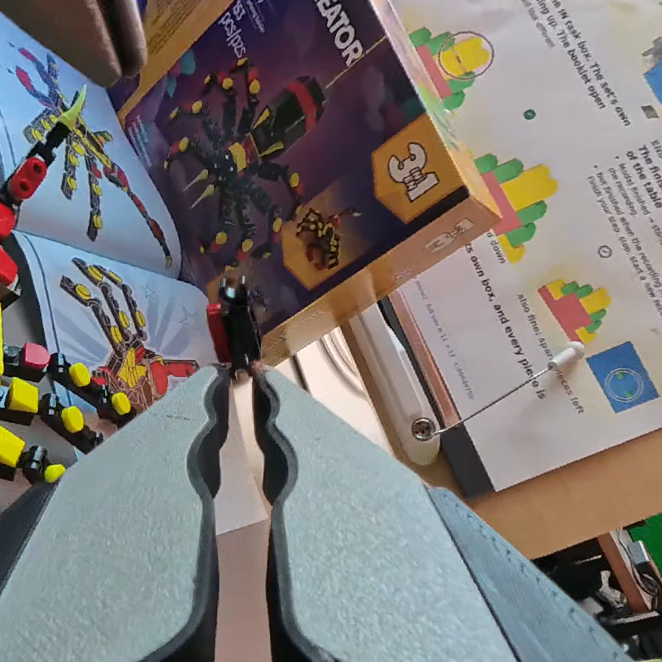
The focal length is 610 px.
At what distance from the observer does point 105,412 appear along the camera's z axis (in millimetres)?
210

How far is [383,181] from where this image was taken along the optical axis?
26.0 centimetres

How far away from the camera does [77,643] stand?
2.44 inches

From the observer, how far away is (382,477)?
9.8 cm

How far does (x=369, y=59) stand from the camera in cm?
26.9

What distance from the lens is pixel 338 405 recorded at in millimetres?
408

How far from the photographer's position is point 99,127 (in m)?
0.309
